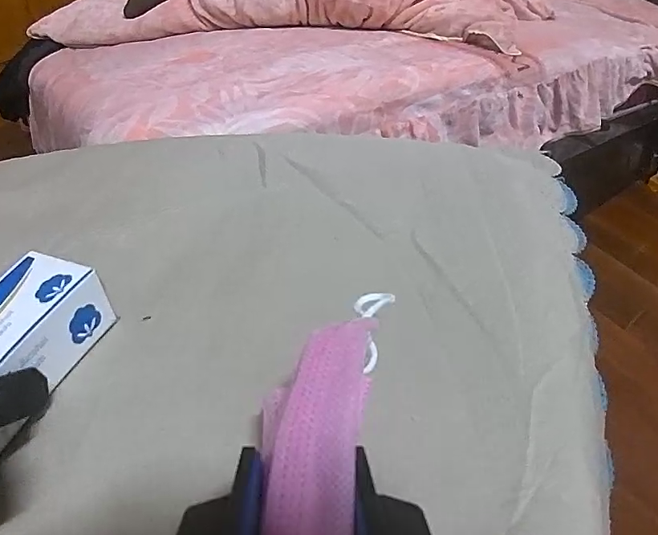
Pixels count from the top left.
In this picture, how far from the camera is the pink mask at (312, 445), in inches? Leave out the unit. 4.3
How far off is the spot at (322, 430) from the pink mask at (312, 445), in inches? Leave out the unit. 0.2
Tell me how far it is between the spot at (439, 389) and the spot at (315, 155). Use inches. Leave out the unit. 7.9
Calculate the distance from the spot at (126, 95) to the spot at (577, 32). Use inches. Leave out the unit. 40.3
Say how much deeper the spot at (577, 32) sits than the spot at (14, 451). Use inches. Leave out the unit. 33.3
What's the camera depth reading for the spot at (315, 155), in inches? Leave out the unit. 13.0
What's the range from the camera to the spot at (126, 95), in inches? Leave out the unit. 26.3
